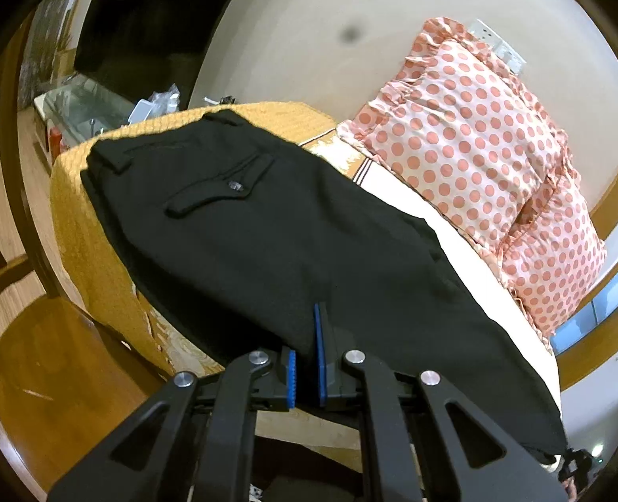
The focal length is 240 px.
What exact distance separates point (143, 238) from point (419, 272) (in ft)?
0.72

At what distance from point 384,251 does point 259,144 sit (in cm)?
15.7

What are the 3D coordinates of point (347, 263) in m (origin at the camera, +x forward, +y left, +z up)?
(0.186, -0.030, -0.010)

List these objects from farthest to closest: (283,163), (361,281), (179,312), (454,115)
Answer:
(454,115)
(283,163)
(361,281)
(179,312)

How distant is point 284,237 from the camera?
0.529 feet

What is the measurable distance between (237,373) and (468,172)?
1.786 ft

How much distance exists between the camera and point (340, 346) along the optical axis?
0.276 ft

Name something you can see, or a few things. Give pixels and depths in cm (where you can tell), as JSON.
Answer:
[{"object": "orange blanket", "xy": [86, 237]}, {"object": "buttoned back pocket", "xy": [221, 186], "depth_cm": 15.8}]

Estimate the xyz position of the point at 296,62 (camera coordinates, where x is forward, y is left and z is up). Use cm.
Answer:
(52.4, 3.2, 52.3)

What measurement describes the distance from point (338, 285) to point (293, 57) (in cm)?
66.7

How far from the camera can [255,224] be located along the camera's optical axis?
0.499ft

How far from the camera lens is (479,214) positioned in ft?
1.44

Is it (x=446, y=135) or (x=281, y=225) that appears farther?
(x=446, y=135)

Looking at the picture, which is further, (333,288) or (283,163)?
(283,163)

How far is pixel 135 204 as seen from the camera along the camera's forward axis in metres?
0.11

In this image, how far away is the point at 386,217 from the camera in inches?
10.09

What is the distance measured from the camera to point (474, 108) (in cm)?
36.3

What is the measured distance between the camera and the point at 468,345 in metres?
0.17
